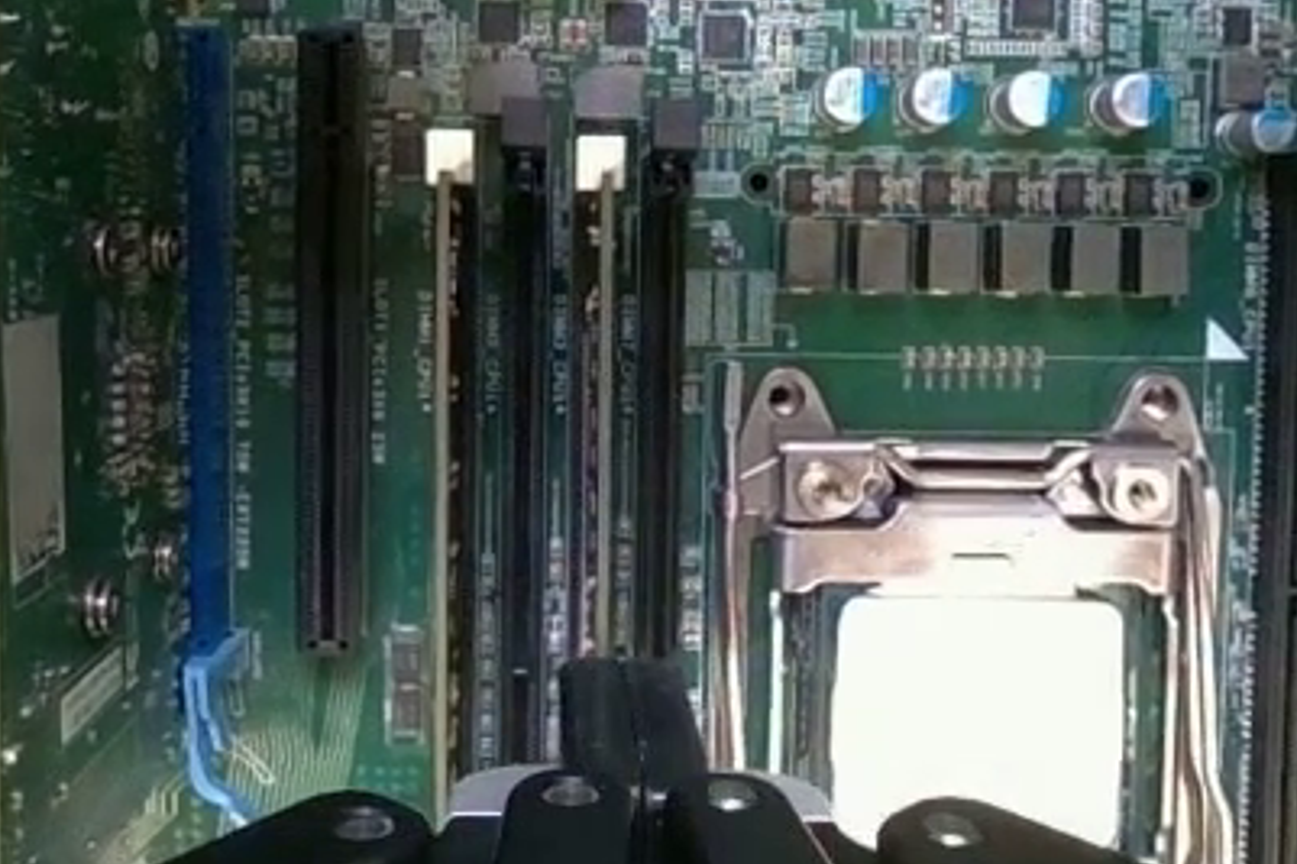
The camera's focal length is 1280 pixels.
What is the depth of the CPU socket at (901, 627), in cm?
19.0
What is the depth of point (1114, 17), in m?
0.189
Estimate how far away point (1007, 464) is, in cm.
18.8
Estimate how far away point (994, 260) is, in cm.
18.5
